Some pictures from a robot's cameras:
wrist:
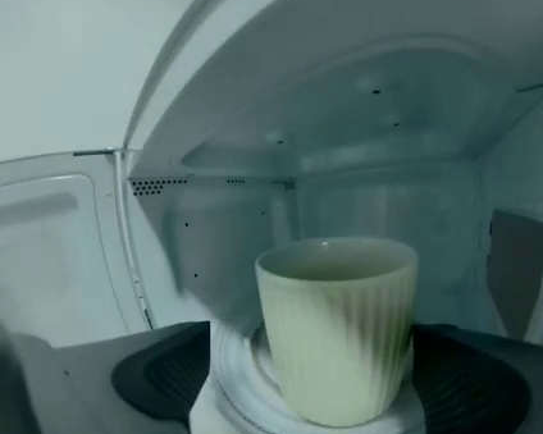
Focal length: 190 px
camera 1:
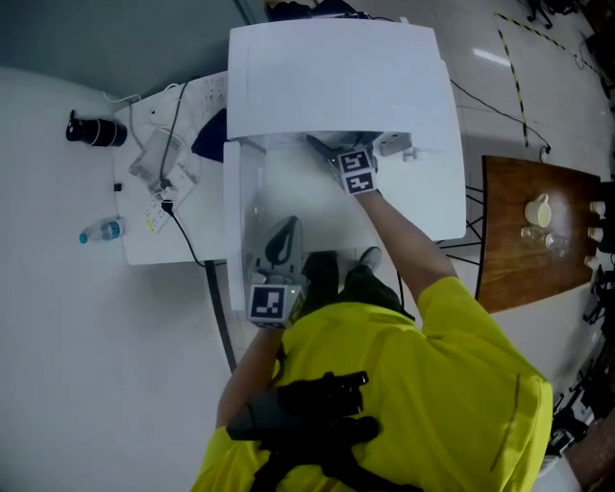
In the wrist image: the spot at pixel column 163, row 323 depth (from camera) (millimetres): 210
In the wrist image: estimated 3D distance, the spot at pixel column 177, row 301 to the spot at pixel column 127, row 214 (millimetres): 119
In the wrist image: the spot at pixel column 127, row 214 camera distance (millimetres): 197
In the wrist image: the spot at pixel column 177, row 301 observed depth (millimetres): 228
